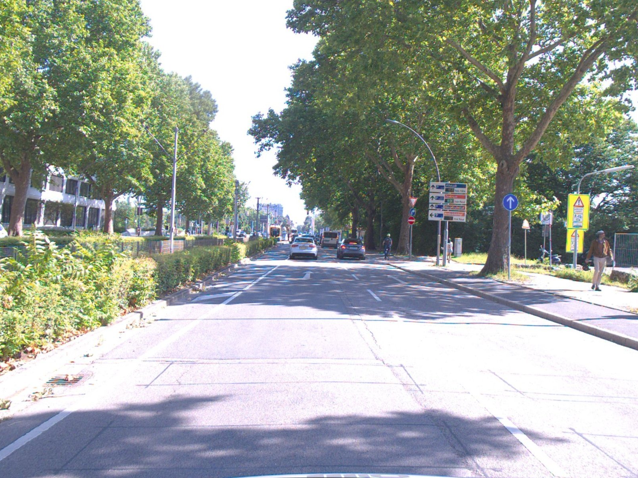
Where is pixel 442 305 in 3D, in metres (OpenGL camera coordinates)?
(3.25, -1.66, -16.91)

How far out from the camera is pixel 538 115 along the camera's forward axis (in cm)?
2776

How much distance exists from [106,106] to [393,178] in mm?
26857

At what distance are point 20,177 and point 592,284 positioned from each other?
45.8 m

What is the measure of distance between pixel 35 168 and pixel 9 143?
6723mm

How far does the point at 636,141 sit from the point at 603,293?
42936mm

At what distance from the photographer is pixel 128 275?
454 inches

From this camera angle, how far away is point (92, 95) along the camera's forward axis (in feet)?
149

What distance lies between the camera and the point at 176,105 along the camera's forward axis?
246 ft

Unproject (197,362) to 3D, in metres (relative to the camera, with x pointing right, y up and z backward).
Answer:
(-1.54, -1.50, -8.20)

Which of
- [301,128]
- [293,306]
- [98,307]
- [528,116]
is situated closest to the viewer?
[98,307]

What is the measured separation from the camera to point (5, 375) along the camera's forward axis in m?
6.87

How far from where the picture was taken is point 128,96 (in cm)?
4946

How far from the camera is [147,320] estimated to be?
39.5 feet

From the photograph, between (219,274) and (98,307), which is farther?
(219,274)

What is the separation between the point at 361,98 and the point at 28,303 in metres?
23.3

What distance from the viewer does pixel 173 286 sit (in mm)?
15964

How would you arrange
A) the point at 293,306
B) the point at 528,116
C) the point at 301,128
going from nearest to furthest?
the point at 293,306
the point at 528,116
the point at 301,128

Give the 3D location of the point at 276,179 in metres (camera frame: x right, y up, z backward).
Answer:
(-3.57, 4.76, -54.03)

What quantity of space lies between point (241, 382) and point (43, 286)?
2.47 meters

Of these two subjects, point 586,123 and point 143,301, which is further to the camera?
point 586,123

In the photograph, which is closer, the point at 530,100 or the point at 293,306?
the point at 293,306

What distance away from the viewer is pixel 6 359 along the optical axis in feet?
22.4
